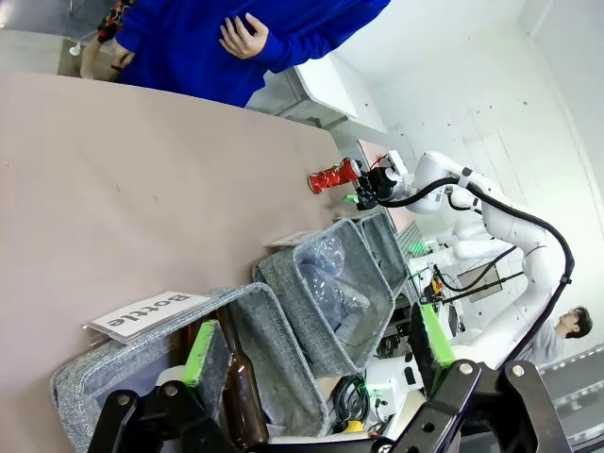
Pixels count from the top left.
Along the viewing direction, how far away is the spot at pixel x=309, y=422? A rough figure will do.

Approx. 42 cm

camera to the spot at pixel x=371, y=300 distance pls
A rough figure will do.

Approx. 74 cm

What depth would a depth sensor at the camera report for the spot at pixel x=151, y=304? A rough figure will do.

Approx. 34 cm

